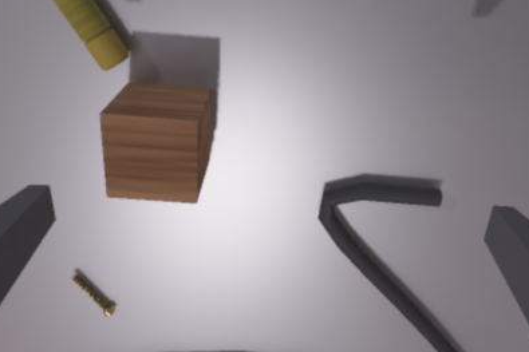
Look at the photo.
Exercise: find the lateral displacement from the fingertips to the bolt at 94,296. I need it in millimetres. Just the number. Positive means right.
-74
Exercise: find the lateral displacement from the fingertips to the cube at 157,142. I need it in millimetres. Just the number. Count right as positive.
-34
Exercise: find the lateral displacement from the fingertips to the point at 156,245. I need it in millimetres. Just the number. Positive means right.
-47
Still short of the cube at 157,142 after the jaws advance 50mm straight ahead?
no
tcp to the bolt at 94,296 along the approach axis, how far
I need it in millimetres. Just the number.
59
